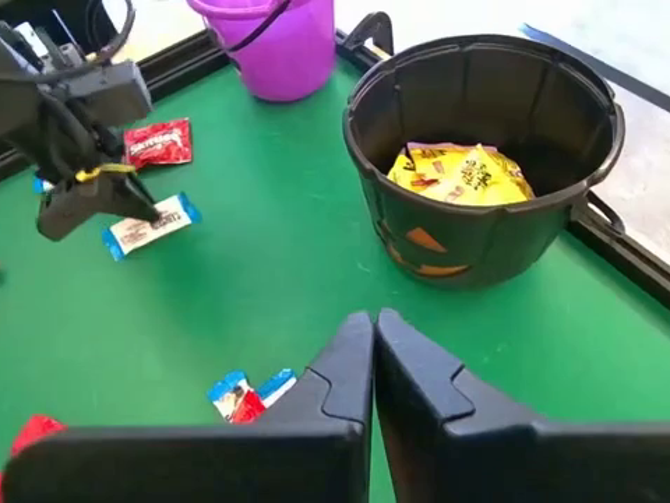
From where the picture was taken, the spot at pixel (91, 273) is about 17 in away.
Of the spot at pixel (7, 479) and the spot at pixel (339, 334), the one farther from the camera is the spot at pixel (339, 334).
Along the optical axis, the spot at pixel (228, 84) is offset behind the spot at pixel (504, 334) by 9 in.
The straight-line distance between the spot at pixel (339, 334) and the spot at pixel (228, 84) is 22 in.
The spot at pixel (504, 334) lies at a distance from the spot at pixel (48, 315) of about 16 in.
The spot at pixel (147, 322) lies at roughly 16 in from the camera.
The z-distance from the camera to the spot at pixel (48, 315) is 16 in.
